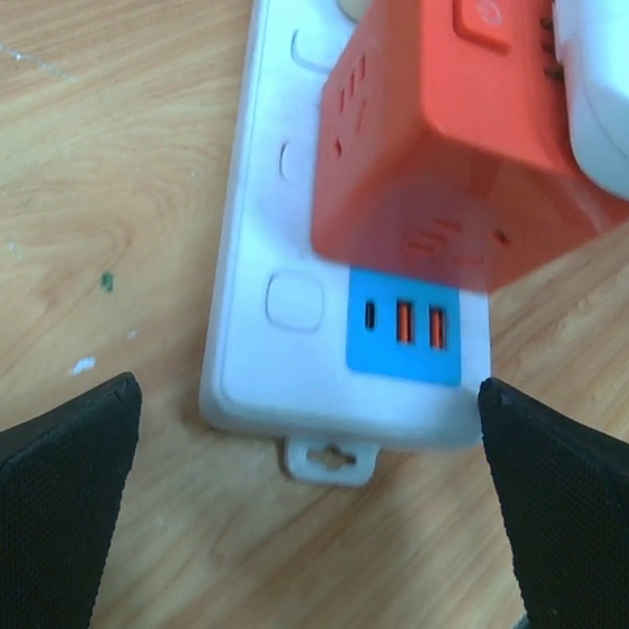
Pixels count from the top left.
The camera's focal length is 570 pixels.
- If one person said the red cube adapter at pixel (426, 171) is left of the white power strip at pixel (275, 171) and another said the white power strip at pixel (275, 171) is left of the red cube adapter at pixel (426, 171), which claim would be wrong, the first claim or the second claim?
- the first claim
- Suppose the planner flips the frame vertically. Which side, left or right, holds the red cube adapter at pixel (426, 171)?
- right
